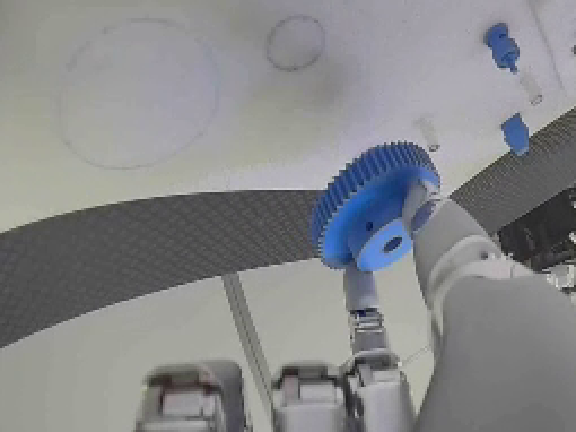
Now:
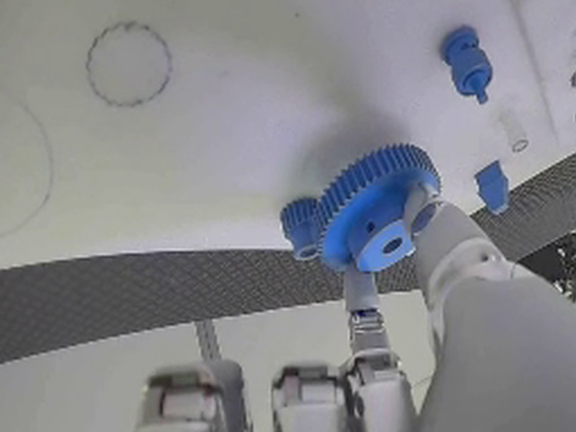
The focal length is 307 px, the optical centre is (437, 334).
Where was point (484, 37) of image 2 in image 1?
[513, 29]
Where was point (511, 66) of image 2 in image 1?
[530, 46]
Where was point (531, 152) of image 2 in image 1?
[546, 104]
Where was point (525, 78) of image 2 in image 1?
[539, 51]
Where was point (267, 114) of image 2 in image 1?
[372, 82]
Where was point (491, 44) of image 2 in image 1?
[518, 33]
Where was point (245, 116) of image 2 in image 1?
[357, 83]
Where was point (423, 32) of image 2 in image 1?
[471, 30]
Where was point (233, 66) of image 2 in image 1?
[360, 50]
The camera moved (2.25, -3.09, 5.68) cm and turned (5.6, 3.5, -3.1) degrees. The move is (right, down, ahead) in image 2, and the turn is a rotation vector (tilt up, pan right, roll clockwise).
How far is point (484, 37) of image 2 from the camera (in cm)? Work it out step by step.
Same point in image 1: (513, 29)
Lens distortion: too large to triangulate
Depth by eye: about 9.3 cm
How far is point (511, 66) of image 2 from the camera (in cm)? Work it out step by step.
Same point in image 1: (530, 46)
Lens distortion: too large to triangulate
Depth by eye: about 11.2 cm
